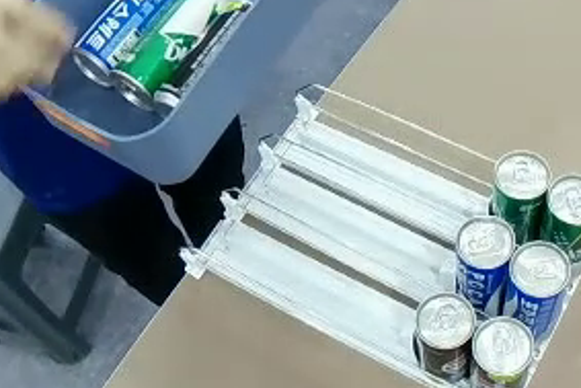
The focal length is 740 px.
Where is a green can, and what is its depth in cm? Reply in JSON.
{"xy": [573, 208], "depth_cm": 63.6}
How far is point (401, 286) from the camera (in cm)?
75.9
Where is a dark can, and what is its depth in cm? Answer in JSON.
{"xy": [487, 245], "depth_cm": 62.5}
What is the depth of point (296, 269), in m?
0.777
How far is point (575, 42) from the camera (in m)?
0.906
